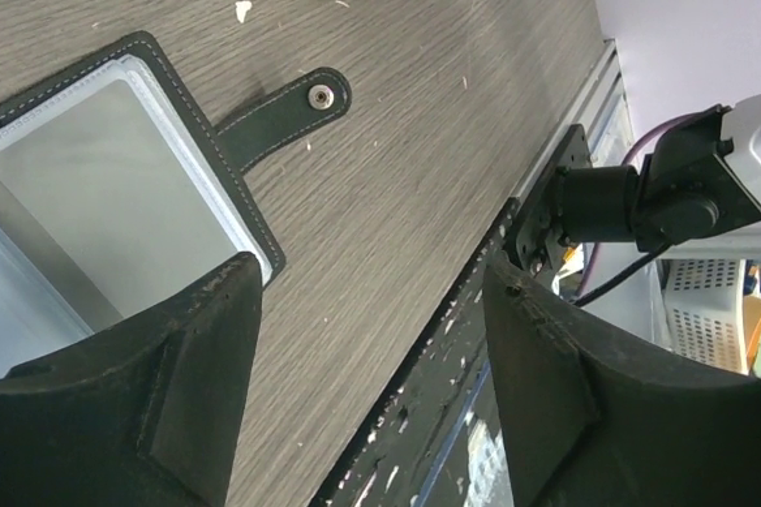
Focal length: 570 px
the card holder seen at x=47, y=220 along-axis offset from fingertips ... 1.0 cm
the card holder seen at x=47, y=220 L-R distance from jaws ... left 8.7 cm
